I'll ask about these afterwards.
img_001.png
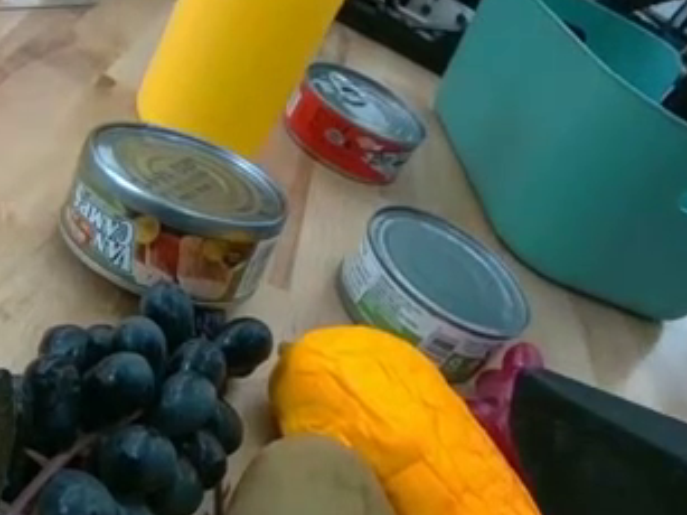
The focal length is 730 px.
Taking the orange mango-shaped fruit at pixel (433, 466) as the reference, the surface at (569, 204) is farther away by 9 inches.
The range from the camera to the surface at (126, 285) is 10 inches.
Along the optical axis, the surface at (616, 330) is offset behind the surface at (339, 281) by 5 inches.
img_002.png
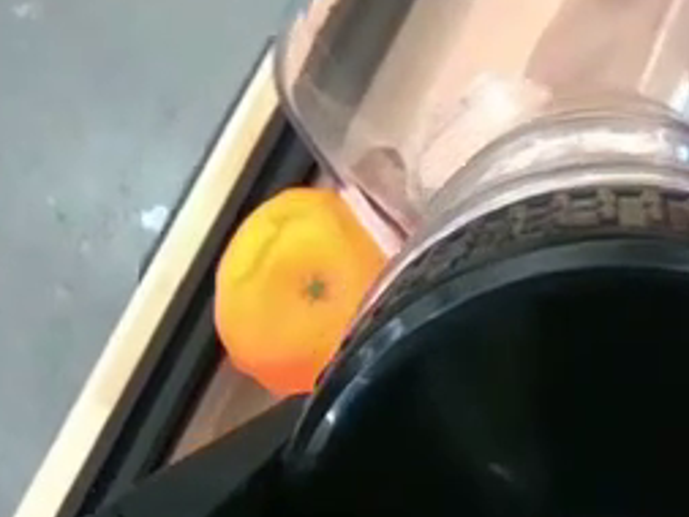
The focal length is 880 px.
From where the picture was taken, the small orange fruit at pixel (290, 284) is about 11 inches away.
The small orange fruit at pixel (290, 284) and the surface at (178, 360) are 3 inches apart.
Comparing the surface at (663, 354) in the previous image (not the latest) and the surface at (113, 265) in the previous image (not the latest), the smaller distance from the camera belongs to the surface at (113, 265) in the previous image (not the latest).
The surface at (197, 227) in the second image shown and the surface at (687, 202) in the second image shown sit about 11 inches from each other.
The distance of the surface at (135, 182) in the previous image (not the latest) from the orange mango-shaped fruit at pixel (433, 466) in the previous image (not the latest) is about 5 inches.
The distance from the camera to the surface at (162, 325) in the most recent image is 13 inches.
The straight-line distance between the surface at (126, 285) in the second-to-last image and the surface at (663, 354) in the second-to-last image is 14 inches.
